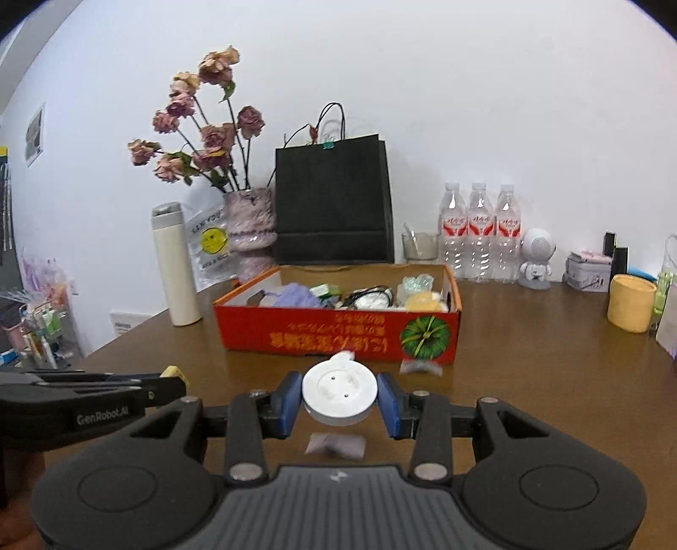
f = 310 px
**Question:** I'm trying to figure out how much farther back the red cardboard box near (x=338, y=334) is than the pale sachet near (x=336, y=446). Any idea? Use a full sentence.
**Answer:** The extra depth of the red cardboard box near (x=338, y=334) over the pale sachet near (x=336, y=446) is 125 millimeters.

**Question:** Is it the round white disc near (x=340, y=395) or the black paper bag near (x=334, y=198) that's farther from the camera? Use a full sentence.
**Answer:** Comparing the round white disc near (x=340, y=395) with the black paper bag near (x=334, y=198), the object at greater depth is the black paper bag.

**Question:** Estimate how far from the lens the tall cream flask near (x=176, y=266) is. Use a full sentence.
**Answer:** The tall cream flask near (x=176, y=266) lies at roughly 507 millimeters from the camera.

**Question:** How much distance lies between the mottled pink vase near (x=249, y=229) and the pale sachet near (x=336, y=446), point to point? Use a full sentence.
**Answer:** Going straight from the mottled pink vase near (x=249, y=229) to the pale sachet near (x=336, y=446) covers 569 millimeters.

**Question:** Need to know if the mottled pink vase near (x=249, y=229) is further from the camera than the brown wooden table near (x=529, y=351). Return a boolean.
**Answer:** true

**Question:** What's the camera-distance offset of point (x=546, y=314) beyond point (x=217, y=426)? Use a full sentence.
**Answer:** Subtracting the depth of point (x=217, y=426) from that of point (x=546, y=314) gives 377 millimeters.

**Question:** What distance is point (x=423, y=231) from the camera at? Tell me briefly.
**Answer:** The camera sees point (x=423, y=231) at a depth of 702 millimeters.

